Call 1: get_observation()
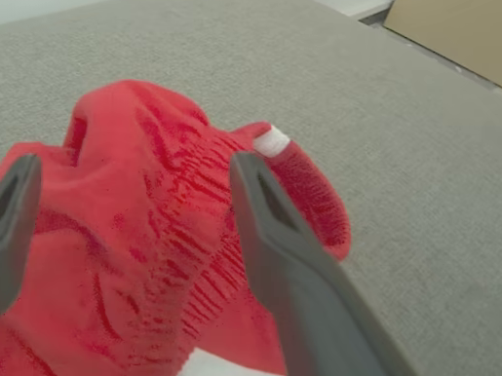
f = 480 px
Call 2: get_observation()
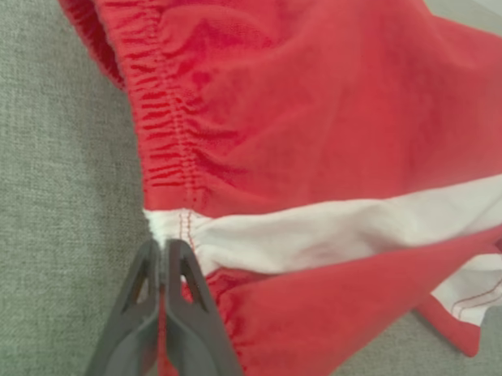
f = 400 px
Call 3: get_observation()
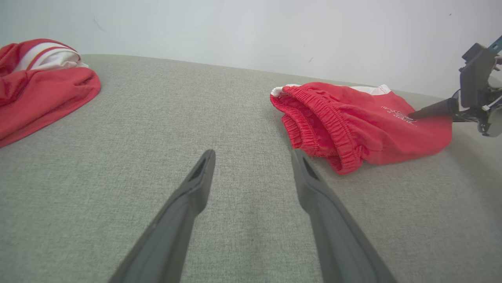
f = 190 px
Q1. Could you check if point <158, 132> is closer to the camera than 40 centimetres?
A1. yes

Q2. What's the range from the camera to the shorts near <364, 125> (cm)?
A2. It's 19.6 centimetres away.

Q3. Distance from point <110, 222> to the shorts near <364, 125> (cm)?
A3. Close to 24.9 centimetres.

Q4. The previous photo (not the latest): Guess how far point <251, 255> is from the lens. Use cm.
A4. Looks like 12.7 centimetres.

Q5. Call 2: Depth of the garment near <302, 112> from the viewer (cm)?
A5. Roughly 13.5 centimetres from the viewpoint.

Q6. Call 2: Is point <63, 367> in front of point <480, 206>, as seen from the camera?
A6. yes

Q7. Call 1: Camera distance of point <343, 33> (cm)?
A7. Roughly 51.1 centimetres from the viewpoint.

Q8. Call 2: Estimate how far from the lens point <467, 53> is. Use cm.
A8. That's 17.3 centimetres.

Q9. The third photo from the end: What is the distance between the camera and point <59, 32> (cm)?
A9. It's about 36.2 centimetres away.

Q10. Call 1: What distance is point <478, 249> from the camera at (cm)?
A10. Estimated at 33.5 centimetres.

